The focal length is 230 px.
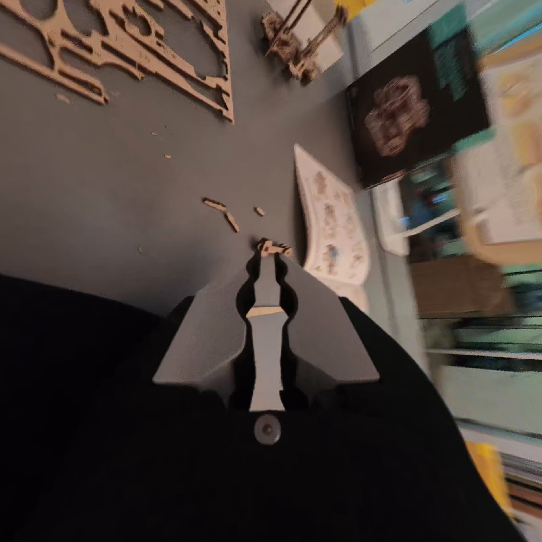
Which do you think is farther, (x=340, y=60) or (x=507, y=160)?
(x=340, y=60)

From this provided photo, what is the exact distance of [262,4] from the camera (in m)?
0.26

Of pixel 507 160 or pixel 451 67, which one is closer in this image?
pixel 451 67

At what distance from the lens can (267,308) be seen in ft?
0.61

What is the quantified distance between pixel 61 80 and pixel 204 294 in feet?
0.41

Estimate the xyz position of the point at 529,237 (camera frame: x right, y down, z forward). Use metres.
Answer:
(0.356, -0.046, 0.313)

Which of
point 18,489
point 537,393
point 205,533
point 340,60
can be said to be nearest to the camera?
point 205,533

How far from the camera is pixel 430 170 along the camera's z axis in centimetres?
425.1

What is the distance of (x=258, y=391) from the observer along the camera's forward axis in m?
0.17

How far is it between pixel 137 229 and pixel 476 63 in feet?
1.47

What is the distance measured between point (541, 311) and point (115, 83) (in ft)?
20.11

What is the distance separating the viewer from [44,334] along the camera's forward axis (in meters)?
0.08

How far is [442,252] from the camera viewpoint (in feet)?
14.25

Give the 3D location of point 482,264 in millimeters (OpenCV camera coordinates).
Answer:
(1966, -56, 2110)

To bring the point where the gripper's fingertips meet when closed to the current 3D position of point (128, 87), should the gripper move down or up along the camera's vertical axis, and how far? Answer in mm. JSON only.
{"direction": "up", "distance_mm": 96}

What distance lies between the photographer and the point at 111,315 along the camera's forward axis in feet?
0.33

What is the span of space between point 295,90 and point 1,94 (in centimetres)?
28.1

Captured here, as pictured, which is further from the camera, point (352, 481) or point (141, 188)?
point (141, 188)

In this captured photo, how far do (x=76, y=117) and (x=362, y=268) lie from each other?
1.009ft

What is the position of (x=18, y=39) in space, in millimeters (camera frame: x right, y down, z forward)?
(-113, -104, 102)

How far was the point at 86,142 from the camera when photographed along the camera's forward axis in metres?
0.12

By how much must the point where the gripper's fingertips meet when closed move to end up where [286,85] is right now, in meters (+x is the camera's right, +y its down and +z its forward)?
(0.020, -0.207, 0.117)

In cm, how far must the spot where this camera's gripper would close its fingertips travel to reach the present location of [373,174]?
32.0

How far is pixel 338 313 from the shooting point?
86mm

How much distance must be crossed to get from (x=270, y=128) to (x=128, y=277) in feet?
0.66

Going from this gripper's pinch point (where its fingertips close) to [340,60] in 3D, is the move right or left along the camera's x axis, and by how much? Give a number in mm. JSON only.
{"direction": "right", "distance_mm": 132}

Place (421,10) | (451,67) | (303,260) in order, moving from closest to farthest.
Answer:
1. (303,260)
2. (451,67)
3. (421,10)
